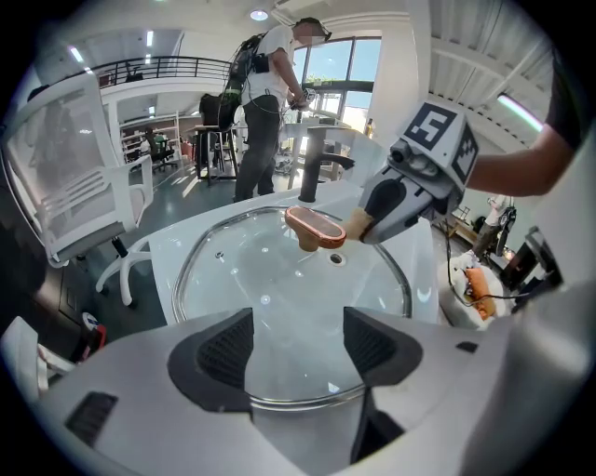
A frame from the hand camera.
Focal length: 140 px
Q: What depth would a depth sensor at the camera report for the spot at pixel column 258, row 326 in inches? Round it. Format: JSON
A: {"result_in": 5}
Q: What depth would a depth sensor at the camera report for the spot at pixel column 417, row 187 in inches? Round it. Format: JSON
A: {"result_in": 5}
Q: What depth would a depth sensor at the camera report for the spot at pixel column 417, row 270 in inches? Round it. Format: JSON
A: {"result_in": 8}
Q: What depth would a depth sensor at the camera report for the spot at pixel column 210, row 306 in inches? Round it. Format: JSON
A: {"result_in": 5}
